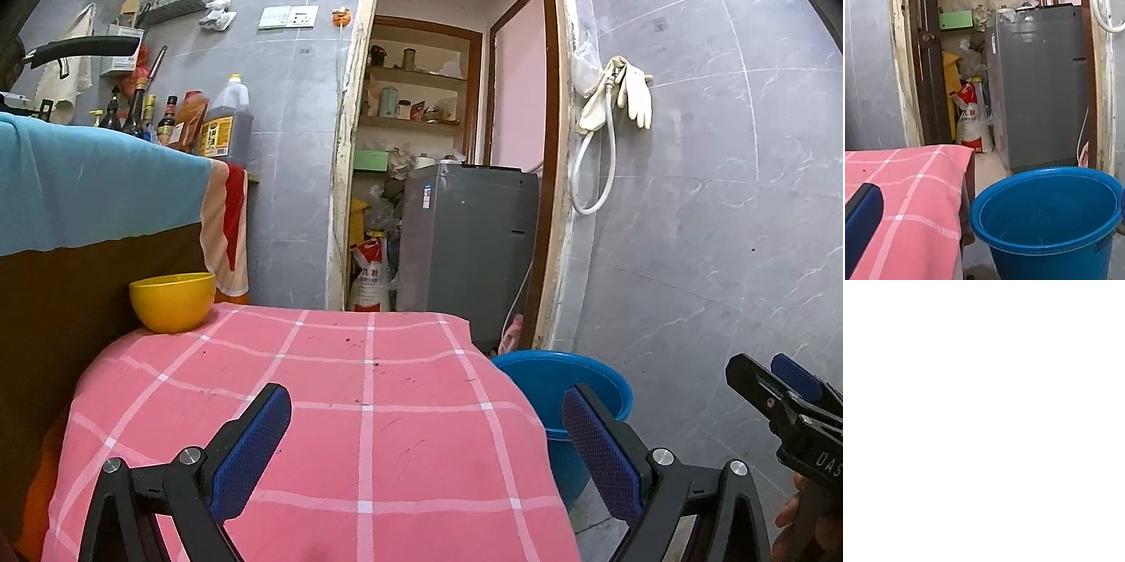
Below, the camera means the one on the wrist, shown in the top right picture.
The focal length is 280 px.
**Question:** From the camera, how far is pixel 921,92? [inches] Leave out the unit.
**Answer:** 40.3

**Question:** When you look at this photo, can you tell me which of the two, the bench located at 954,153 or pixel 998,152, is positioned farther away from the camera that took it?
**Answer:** pixel 998,152

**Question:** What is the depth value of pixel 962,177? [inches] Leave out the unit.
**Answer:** 18.2

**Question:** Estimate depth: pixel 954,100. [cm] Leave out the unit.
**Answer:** 185.4

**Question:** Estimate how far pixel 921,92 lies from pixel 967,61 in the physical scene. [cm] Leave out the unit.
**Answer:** 91.0

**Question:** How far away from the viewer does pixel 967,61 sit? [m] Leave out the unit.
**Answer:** 1.850

